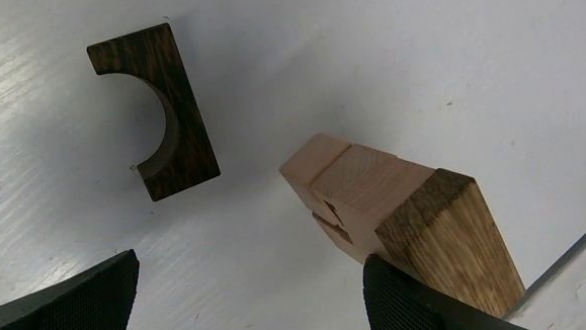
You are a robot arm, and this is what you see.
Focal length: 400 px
If a gripper meant to grasp the leftmost of the dark brown arch block @ (x=147, y=56) or the mid-brown block @ (x=324, y=148) in the image slipped onto the other one, which did it end up grasping?
the mid-brown block
If I exchange the positions of the mid-brown block @ (x=324, y=148) and the dark brown arch block @ (x=147, y=56), which way does the mid-brown block @ (x=324, y=148) travel in this photo, right or left?
left
